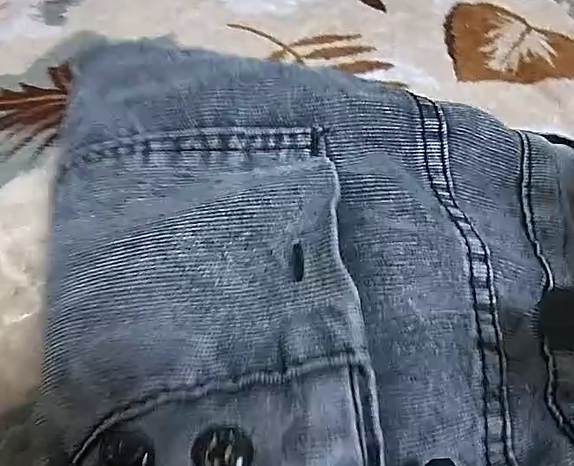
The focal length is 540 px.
Work out how far the point at (553, 33) is from the point at (447, 153). In inches, please. Tell me briefly.
Answer: It's about 11.3 inches.
How much further from the camera does the point at (103, 166) appear to be than the point at (177, 372) (inches)? Tell me briefly.
Answer: My estimate is 1.3 inches.
Quick one: the point at (337, 344) or the point at (553, 33), which is farther out from the camera? Tell me briefly.
Answer: Probably the point at (553, 33).
Straight-line distance, the point at (177, 372) to the point at (103, 166) (inches)? Tell me briefly.
Answer: I get 2.8 inches.
